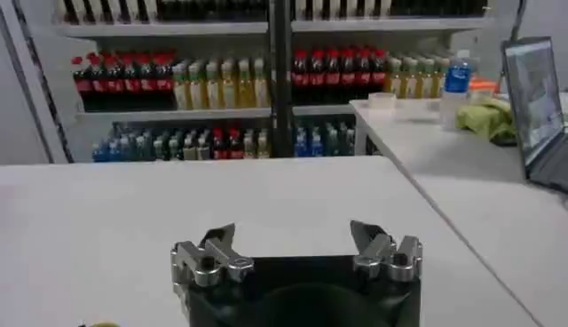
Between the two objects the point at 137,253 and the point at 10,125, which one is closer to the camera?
the point at 137,253

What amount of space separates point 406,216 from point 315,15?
3.646ft

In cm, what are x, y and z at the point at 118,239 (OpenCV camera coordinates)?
(-23.2, 9.6, 40.1)

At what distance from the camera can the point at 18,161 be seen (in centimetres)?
205.3

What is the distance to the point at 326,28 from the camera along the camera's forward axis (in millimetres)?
1301

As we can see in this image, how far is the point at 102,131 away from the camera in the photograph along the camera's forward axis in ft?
5.270

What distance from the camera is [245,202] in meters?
0.487

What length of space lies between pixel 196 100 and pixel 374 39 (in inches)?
38.55

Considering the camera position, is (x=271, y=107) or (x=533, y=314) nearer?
(x=533, y=314)

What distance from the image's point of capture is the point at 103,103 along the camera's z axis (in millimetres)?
1353

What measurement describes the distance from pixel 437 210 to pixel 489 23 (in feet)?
4.143

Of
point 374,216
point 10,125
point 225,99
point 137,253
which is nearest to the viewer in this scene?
point 137,253

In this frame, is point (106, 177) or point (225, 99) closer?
point (106, 177)

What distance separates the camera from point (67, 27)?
3.971ft

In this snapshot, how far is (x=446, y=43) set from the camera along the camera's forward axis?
5.279 ft

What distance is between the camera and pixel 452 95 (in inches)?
33.33

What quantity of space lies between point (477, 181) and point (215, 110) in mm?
1094

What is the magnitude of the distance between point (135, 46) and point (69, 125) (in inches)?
21.15

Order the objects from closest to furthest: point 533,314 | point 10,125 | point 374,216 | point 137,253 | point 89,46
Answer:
point 533,314 < point 137,253 < point 374,216 < point 89,46 < point 10,125

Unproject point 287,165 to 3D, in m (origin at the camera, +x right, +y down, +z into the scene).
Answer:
(-0.001, -0.008, 0.619)

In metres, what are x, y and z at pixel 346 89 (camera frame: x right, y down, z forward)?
(0.276, -0.373, 1.371)

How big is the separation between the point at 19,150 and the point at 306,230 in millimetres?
2490

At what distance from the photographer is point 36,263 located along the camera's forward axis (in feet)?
1.183
